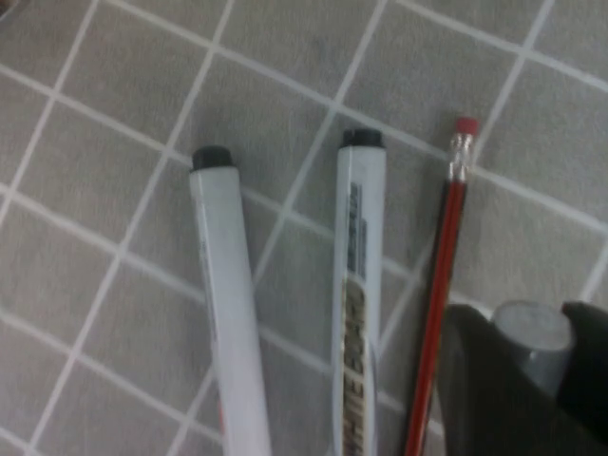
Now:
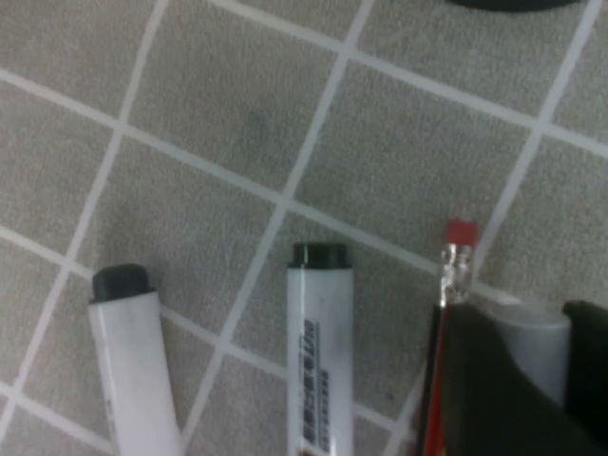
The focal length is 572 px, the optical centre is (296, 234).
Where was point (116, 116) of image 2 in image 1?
[210, 39]
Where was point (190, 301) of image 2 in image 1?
[261, 179]
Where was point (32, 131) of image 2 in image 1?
[144, 50]
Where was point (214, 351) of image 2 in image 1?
[278, 217]
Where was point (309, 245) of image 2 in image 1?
[355, 130]
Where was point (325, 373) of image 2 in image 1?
[364, 221]
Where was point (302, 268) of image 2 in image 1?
[350, 146]
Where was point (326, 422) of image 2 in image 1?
[364, 257]
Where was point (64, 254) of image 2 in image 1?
[164, 143]
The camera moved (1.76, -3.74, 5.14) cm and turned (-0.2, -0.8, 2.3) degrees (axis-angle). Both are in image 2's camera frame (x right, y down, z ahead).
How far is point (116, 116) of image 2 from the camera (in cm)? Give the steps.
Same point in image 1: (210, 39)
Lens distortion: small
Without the rotation = (210, 39) rotated by (0.2, 0.8, -2.3) degrees = (210, 41)
Disparity in x = 210 - 116 = 94 px
Pixels from centre = 210 - 296 = -86 px
Depth = (focal length * move right - pixels from centre * move ahead) / disparity = (572 * 1.76 - (-86) * 5.14) / 94 = (1006.72 - (-442.04)) / 94 = 1448.76 / 94 = 15.4 cm
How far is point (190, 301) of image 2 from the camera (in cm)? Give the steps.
Same point in image 1: (261, 179)
Lens distortion: small
Without the rotation = (261, 179) rotated by (0.2, 0.8, -2.3) degrees = (267, 178)
Disparity in y = 178 - 301 = -123 px
Pixels from centre = 178 - 234 = -56 px
Depth = (focal length * move down - pixels from centre * move ahead) / disparity = (572 * (-3.74) - (-56) * 5.14) / (-123) = (-2139.28 - (-287.84)) / (-123) = -1851.44 / (-123) = 15.1 cm
